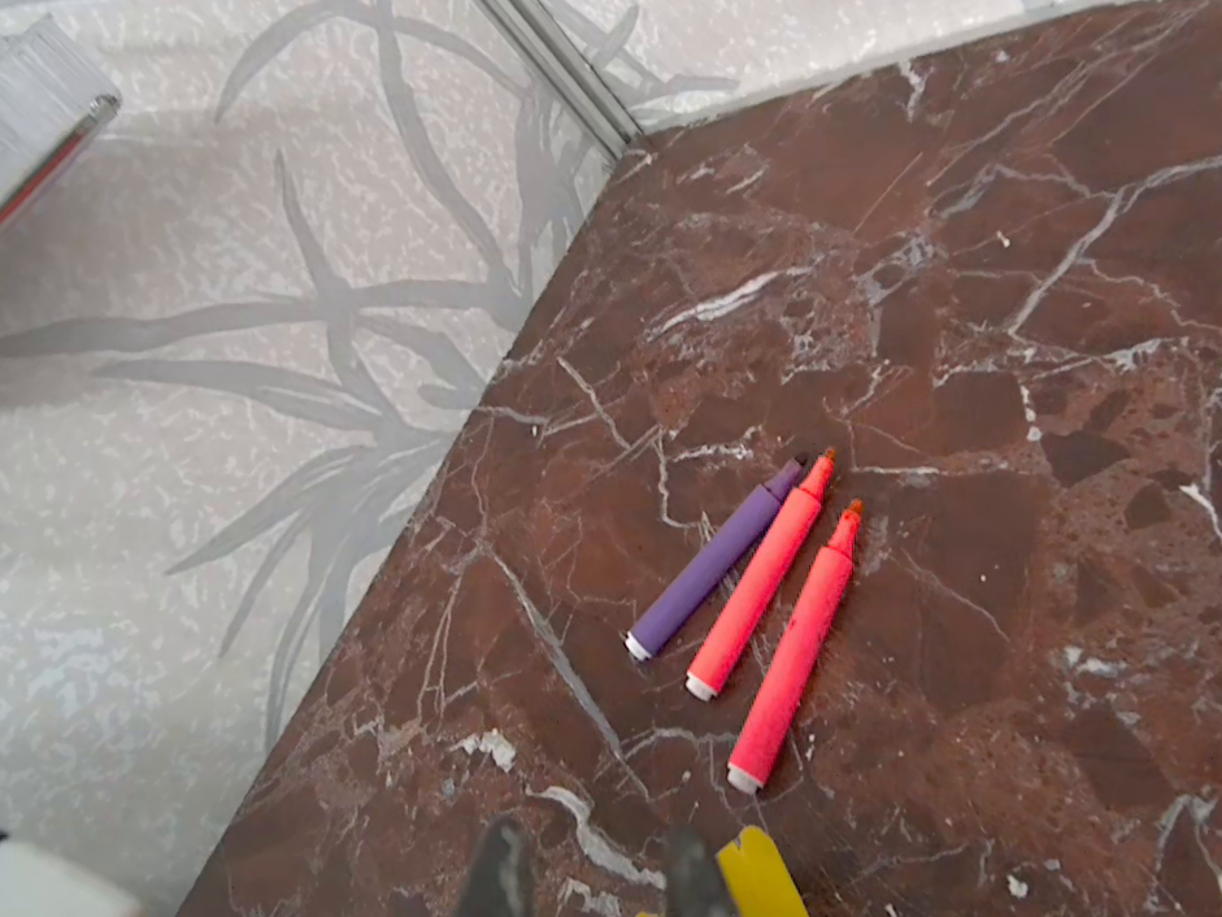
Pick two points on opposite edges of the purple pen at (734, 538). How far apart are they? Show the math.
True span ≈ 12.0 cm
Edge pixels: (632, 654), (804, 461)
Span in pixels = √((804 − 632)² + (654 − 461)²) = 259 px
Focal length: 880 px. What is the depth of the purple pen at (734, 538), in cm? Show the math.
Depth = focal length × true span / span in pixels = 880 × 12.0 / 259 = 40.8 cm
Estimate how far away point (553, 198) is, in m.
0.82
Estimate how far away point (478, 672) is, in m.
0.51
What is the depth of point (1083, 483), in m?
0.33
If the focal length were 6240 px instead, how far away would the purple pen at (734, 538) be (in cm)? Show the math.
Depth = focal length × true span / span in pixels = 6240 × 12.0 / 259 = 289.1 cm
